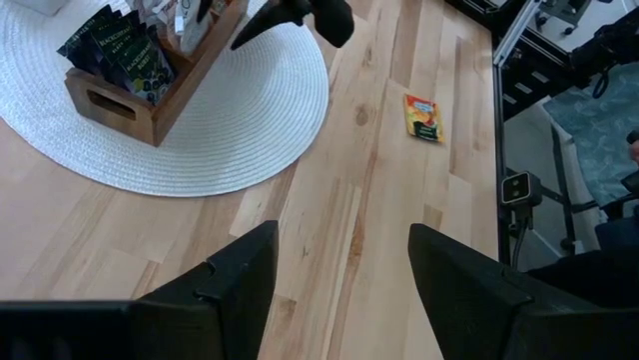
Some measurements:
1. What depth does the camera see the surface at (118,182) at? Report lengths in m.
about 0.304 m
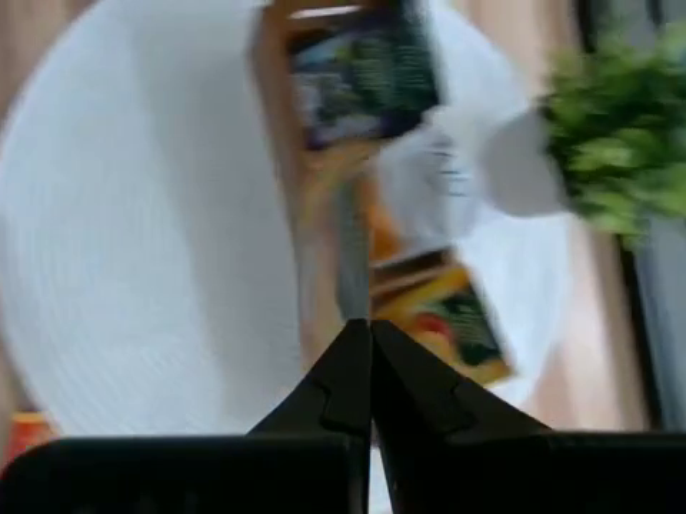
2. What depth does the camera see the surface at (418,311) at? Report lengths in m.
about 0.266 m
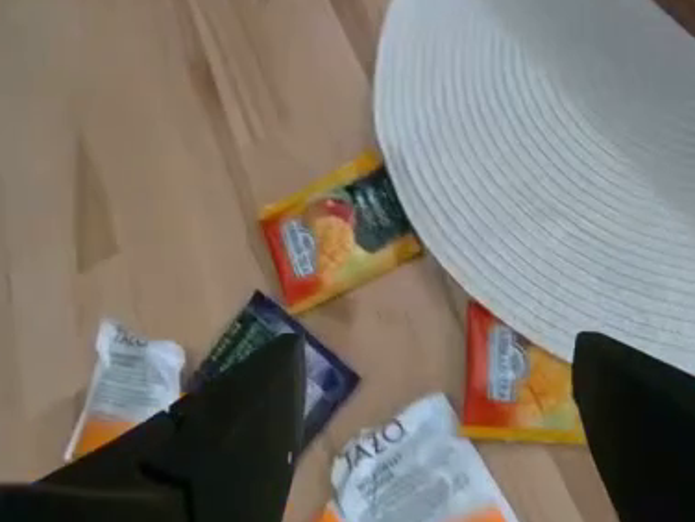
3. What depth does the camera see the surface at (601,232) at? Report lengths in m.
about 0.265 m
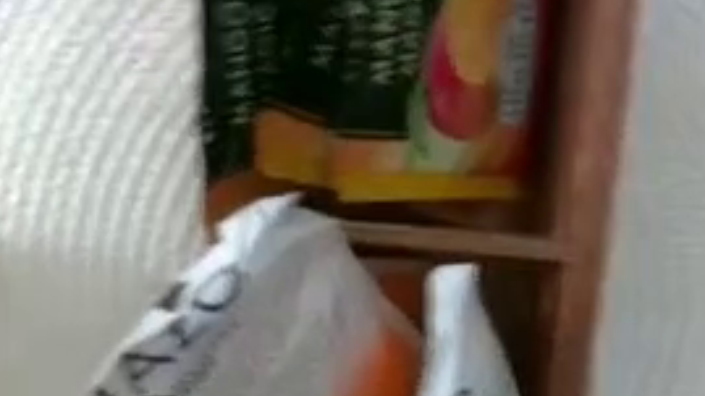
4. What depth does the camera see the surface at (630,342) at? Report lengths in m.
about 0.226 m
